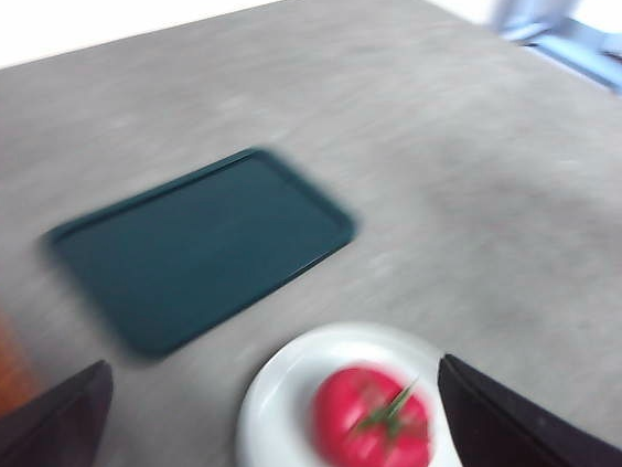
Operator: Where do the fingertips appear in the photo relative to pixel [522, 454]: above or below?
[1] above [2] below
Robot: 1
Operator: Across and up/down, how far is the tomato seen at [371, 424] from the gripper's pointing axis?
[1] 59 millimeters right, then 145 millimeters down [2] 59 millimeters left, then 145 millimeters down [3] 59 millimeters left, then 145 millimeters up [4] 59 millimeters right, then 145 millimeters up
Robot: 1
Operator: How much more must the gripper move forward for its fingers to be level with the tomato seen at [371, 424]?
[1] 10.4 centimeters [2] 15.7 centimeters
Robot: 2
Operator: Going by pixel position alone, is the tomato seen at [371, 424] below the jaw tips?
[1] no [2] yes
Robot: 2
